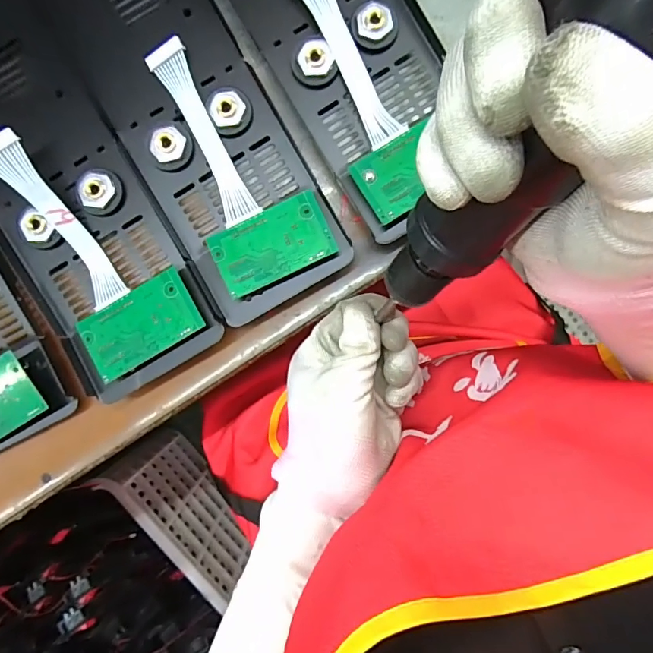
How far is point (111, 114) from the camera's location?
28.9 centimetres

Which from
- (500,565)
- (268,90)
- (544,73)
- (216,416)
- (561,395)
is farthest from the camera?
(216,416)

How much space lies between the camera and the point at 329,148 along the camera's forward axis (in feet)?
0.970

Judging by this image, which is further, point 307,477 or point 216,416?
point 216,416

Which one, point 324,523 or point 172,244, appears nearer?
point 324,523

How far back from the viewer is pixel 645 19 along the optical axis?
3.96 inches

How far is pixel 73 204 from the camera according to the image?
0.964ft

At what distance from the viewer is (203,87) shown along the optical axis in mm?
289

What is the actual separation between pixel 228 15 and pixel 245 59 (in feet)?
0.099

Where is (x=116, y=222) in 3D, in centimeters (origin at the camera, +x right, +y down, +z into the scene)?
(-13.8, -6.8, 29.5)

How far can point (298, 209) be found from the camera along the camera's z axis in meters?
0.283

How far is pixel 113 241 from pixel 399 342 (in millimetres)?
199

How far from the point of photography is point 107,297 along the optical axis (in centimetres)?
29.3

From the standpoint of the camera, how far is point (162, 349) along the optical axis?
0.283 meters

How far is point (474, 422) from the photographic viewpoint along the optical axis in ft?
0.709

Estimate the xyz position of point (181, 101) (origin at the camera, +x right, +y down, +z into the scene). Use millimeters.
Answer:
(-92, -143, 286)

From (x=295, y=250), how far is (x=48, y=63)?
0.203 meters

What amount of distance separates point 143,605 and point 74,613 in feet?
0.475

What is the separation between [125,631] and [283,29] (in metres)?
0.847

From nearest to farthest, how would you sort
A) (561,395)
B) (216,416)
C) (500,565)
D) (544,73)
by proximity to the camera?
(544,73), (500,565), (561,395), (216,416)

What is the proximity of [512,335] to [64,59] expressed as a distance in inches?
16.00

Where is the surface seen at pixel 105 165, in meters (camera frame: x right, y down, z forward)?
(-0.142, -0.104, 0.291)

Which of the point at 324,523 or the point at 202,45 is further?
the point at 202,45
